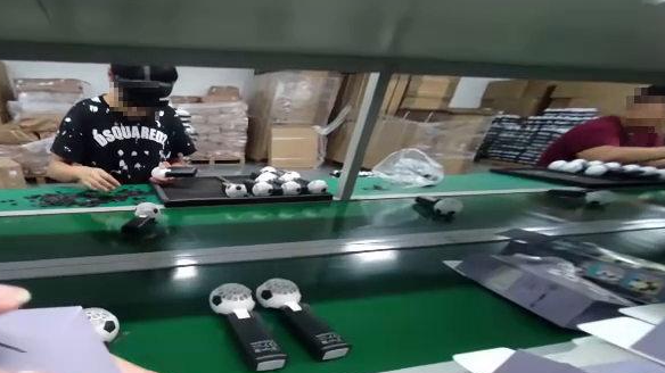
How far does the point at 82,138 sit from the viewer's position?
44.20 inches

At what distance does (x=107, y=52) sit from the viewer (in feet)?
3.323

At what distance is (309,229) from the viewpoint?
1.309m

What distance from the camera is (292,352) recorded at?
0.390 metres

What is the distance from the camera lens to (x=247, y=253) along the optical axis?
1.267 meters

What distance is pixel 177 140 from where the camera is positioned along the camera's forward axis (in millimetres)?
1411

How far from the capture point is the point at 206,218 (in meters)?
1.184

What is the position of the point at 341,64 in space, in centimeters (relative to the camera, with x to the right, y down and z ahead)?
(-0.1, -41.7, 118.8)

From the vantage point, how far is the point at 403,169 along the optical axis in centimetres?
172.4

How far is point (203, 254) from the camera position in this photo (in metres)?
1.224
